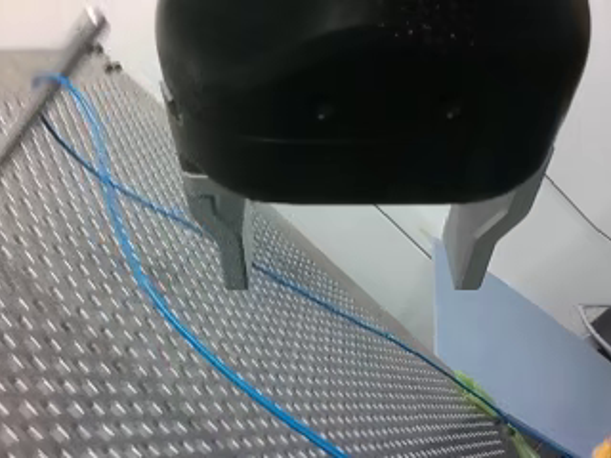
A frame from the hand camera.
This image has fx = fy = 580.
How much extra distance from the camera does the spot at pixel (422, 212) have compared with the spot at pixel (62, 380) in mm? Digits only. 1199
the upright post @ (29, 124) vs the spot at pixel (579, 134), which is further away spot at pixel (579, 134)
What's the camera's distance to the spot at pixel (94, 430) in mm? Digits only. 318
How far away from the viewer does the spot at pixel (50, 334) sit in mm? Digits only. 346
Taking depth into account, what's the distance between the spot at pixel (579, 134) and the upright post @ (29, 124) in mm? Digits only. 1387
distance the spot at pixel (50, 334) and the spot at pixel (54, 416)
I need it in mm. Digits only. 57
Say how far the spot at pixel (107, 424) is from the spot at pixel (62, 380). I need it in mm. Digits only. 36
